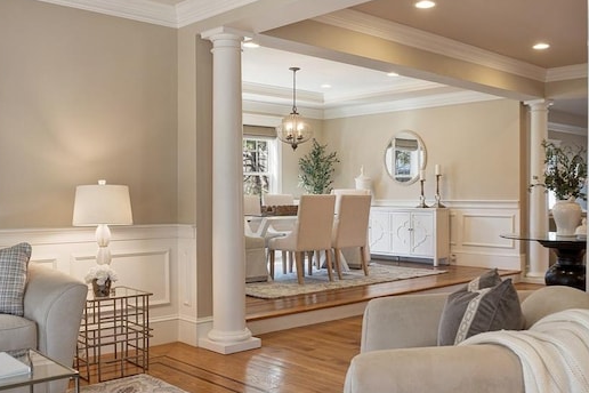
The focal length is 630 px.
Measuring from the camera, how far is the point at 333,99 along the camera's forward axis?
975 centimetres

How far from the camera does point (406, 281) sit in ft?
23.1

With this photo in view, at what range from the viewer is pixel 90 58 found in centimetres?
436

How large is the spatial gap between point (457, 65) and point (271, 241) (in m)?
2.74

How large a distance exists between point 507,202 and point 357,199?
2222mm

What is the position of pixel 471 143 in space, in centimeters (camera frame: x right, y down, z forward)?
(242, -72, 854)

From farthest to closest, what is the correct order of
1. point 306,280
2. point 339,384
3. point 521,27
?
1. point 306,280
2. point 521,27
3. point 339,384

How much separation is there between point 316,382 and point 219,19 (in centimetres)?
251

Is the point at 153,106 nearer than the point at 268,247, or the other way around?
the point at 153,106

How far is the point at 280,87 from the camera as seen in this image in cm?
897

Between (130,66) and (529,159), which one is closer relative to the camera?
(130,66)

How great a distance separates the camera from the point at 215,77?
4.51 m

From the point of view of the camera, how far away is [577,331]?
1580 millimetres

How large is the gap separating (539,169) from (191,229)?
16.6 feet

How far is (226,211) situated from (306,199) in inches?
89.6

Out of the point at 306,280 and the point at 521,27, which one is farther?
the point at 306,280

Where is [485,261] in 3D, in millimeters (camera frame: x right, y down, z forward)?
(2559, 863, 8374)

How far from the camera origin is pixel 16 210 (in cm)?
402

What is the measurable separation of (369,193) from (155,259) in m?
4.27

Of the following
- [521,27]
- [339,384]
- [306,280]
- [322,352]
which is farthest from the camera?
[306,280]

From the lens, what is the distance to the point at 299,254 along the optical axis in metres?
6.84

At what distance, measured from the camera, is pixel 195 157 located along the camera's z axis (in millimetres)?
4587

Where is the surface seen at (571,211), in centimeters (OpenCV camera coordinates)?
(220, 12, 498)
